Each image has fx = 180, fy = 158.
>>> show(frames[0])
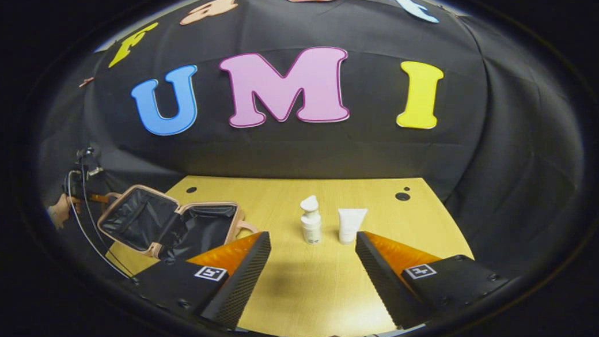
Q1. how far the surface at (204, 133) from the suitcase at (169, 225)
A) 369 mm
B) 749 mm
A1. A

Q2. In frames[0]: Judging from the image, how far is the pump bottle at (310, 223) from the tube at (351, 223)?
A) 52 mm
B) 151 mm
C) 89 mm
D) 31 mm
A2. C

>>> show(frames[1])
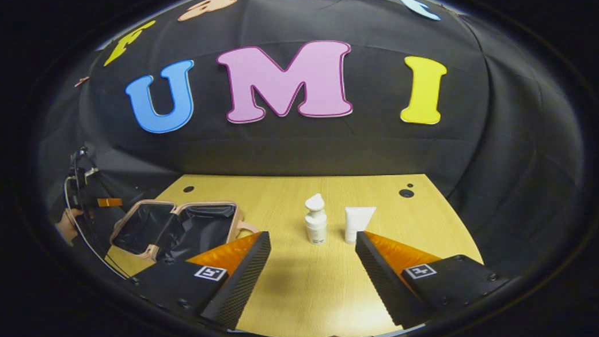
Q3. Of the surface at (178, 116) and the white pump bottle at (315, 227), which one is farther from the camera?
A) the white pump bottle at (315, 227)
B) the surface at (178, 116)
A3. B

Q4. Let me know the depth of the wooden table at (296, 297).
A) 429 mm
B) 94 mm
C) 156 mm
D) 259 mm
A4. D

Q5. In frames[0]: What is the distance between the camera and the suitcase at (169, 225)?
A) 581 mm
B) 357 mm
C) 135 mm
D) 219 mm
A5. B

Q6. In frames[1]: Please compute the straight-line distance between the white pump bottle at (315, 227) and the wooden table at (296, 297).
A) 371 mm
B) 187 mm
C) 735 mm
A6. B

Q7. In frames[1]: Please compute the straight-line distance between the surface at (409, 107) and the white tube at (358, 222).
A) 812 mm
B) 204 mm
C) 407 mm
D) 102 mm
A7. C

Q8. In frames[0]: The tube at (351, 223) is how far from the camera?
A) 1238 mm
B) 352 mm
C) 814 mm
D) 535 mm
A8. B

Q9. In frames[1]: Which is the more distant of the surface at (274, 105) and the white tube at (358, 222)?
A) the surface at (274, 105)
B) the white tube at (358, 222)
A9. A

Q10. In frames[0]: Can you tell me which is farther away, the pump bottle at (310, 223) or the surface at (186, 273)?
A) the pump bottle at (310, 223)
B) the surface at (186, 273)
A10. A

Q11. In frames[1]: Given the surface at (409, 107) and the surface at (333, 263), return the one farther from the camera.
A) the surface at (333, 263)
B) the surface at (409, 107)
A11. B

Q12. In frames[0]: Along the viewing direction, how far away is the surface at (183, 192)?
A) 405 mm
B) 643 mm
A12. B

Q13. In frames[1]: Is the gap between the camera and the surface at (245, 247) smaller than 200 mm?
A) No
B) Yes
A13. B

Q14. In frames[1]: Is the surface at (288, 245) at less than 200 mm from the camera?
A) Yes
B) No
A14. B

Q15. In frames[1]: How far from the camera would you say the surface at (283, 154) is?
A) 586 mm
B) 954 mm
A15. A

